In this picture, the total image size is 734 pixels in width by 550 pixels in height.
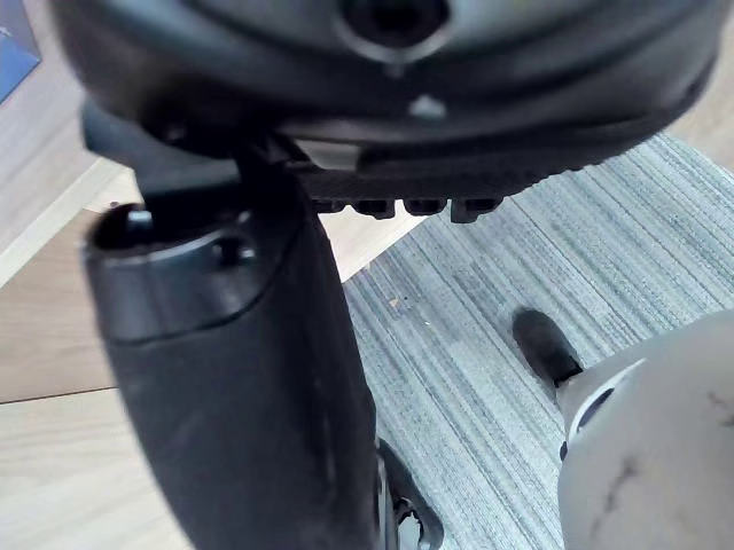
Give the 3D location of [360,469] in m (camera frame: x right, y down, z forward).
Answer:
(-0.002, 0.034, 0.062)

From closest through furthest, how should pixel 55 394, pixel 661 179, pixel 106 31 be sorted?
pixel 106 31 < pixel 55 394 < pixel 661 179

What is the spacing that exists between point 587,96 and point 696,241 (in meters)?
0.660

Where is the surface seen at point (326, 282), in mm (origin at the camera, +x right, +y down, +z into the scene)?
(-8, 0, 58)

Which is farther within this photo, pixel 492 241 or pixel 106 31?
pixel 492 241

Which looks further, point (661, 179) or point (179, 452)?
point (661, 179)

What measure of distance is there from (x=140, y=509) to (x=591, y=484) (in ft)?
1.750

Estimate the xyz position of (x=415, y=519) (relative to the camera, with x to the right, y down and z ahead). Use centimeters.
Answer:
(6.7, 37.9, 55.0)

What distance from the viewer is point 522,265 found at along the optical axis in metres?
0.589

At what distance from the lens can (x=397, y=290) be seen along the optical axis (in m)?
0.651

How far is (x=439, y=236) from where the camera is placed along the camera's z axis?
0.642m

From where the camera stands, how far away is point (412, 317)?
0.634m

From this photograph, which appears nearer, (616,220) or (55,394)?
(55,394)

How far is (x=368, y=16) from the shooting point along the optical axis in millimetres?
36

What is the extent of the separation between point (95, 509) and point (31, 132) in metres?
0.406

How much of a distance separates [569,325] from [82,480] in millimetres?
687

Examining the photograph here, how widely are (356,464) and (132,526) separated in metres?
0.536

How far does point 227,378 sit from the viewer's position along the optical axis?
0.044 meters

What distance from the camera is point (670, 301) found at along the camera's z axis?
1.695ft

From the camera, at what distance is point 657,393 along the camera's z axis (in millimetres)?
133

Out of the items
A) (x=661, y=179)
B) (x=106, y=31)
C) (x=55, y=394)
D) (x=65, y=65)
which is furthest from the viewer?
(x=661, y=179)

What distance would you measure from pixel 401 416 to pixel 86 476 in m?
0.441

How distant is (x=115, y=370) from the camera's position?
0.044 meters
